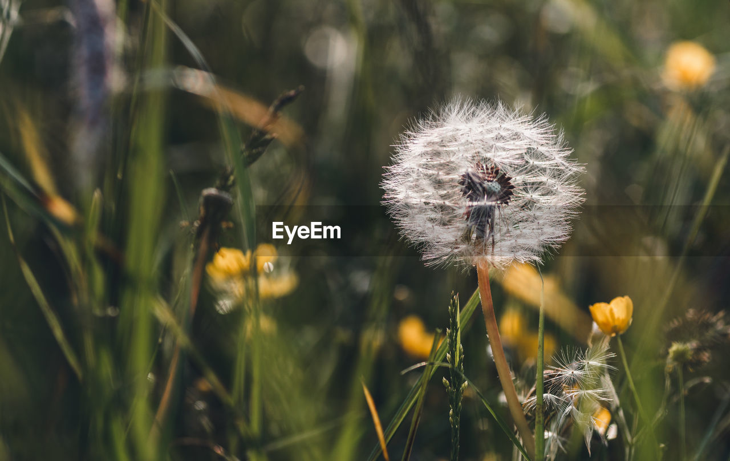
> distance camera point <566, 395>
Somewhere near 16.6 centimetres.
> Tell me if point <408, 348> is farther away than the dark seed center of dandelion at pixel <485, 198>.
Yes
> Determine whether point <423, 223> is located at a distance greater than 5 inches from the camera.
Yes
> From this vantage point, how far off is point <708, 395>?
About 24.7 centimetres from the camera.
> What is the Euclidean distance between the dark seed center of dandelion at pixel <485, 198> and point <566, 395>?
I'd say 4.6 centimetres.
